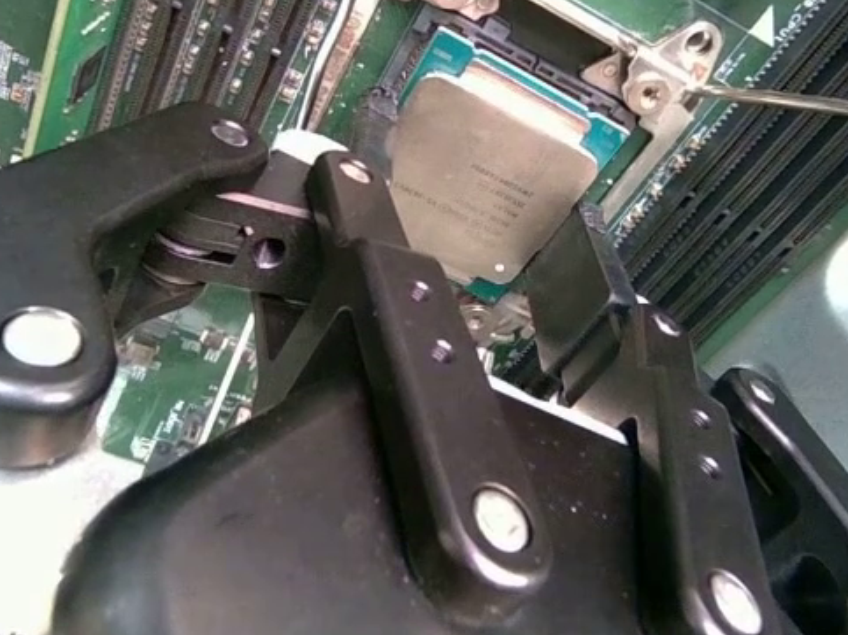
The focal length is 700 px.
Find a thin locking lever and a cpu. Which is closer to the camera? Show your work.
Thin locking lever: at (845, 107), depth ≈ 10.9 cm
Cpu: at (497, 164), depth ≈ 14.5 cm
Compare the depths: 10.9 < 14.5
Closer: thin locking lever
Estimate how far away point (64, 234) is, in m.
0.072
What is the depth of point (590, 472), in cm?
8.3
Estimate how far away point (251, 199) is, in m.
0.106
